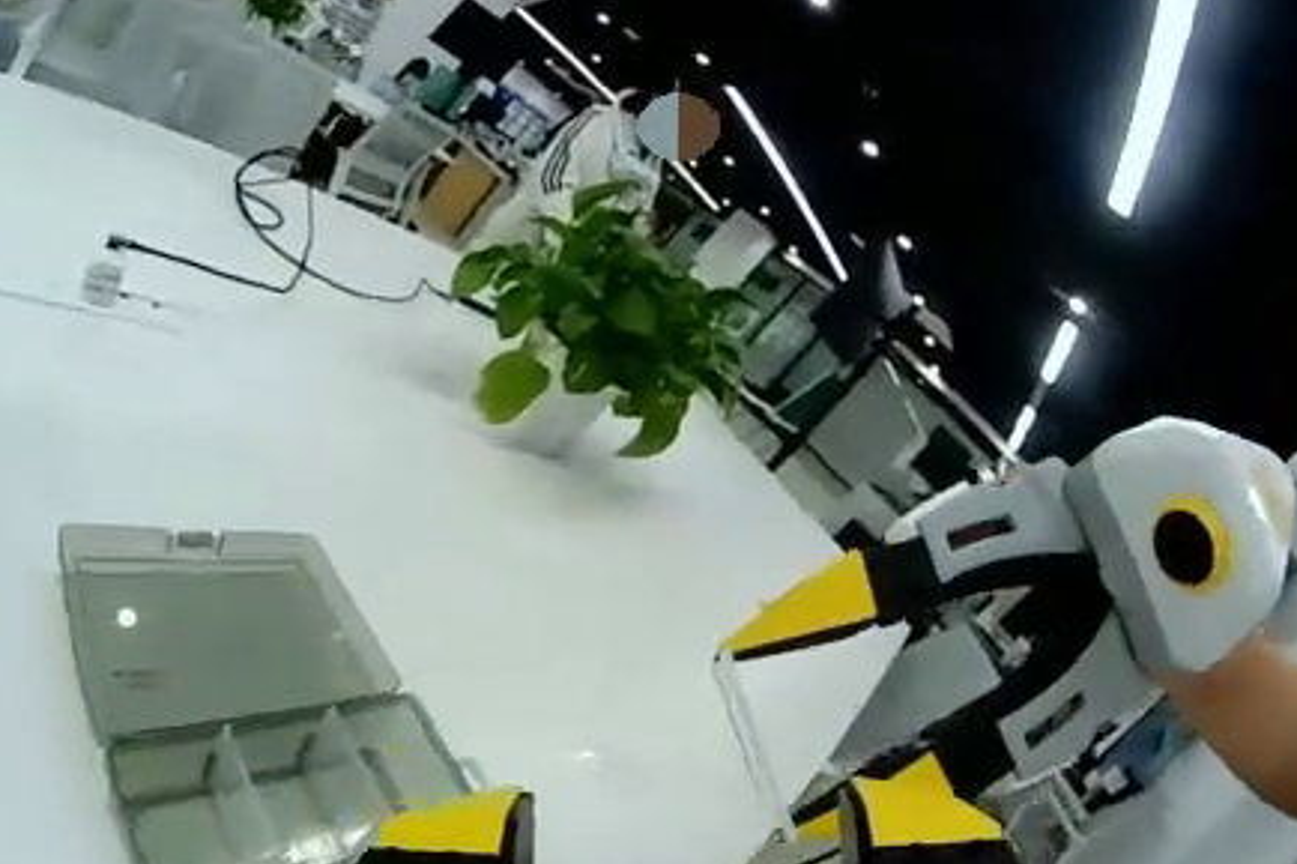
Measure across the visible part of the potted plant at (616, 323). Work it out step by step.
Actual span ≈ 27.4 cm
Endpoints: (475, 403), (694, 280)
Span in the image = sqrt((694 - 475)^2 + (403 - 280)^2) = 251 px
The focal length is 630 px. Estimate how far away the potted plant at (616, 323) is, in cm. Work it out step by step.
Depth = focal length * actual span / span in the image = 630 * 27.4 / 251 = 68.8 cm
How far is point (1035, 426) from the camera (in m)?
5.307
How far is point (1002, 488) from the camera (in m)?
0.189
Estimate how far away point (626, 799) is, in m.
0.404
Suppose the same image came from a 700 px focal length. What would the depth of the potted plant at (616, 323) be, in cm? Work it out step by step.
Depth = focal length * actual span / span in the image = 700 * 27.4 / 251 = 76.4 cm
